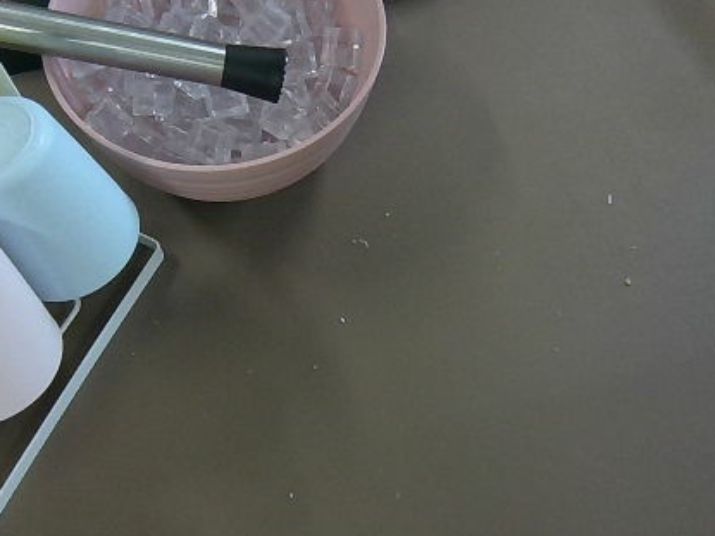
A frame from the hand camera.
<question>Which is the closer of the two, the point at (x=708, y=102) or the point at (x=102, y=118)?</question>
<answer>the point at (x=102, y=118)</answer>
<question>Range to the point at (x=684, y=219)? Round it. Spell it out.</question>
<answer>fifty-three centimetres</answer>
<question>Please report the distance between the lens and the point at (x=26, y=209). Round it. Spell it out.</question>
<answer>thirty-six centimetres</answer>
<question>What depth does the camera see the point at (x=336, y=300) at? Round it. Spell it out.</question>
<answer>fifty centimetres</answer>
<question>What's the z-distance of the point at (x=612, y=64) from the camera? Round it. Spell it out.</question>
<answer>fifty-nine centimetres</answer>
<question>What's the distance to the point at (x=328, y=492) from the camera position? Round it. Spell it out.</question>
<answer>forty-five centimetres</answer>
